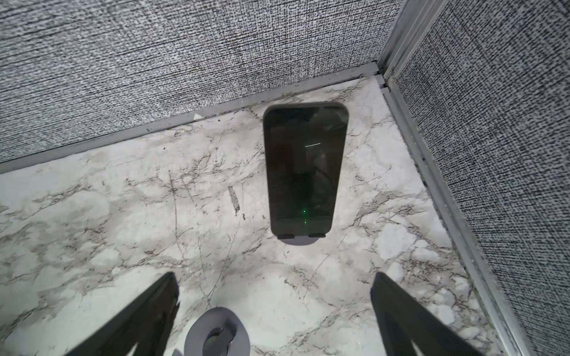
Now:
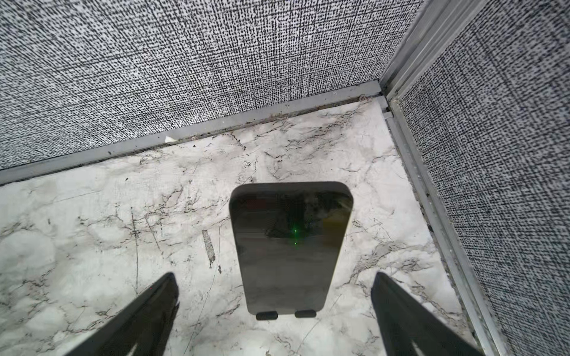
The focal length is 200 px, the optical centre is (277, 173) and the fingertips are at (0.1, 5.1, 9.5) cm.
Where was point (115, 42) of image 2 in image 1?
[163, 30]
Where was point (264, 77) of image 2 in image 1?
[277, 59]
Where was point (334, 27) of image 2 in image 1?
[334, 13]
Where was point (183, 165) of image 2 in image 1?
[211, 136]
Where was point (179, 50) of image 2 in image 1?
[210, 36]
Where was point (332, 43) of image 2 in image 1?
[333, 27]
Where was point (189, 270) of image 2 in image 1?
[218, 217]
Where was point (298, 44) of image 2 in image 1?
[305, 28]
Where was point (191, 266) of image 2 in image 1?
[220, 215]
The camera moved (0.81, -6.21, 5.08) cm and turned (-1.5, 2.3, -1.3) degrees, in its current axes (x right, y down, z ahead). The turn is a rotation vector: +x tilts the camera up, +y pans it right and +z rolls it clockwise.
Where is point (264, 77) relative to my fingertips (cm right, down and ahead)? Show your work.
Match in image 1: (277, 59)
Lens distortion: small, but non-square pixels can throw off triangulation
Estimated depth ≈ 27.4 cm
Right of the camera ≈ -1.8 cm
Down from the camera ≈ -12.3 cm
From the fingertips = (right, down, depth) - fingertips = (-1.8, -12.3, 27.4) - (0.1, 5.1, 9.5) = (-1.9, -17.4, 17.9) cm
Between the fingers? no
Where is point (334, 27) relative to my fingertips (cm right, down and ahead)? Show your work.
Match in image 1: (334, 13)
Lens distortion: small, but non-square pixels can throw off triangulation
Estimated depth ≈ 23.8 cm
Right of the camera ≈ 6.8 cm
Down from the camera ≈ -16.2 cm
From the fingertips = (right, down, depth) - fingertips = (6.8, -16.2, 23.8) - (0.1, 5.1, 9.5) = (6.7, -21.3, 14.3) cm
Between the fingers? no
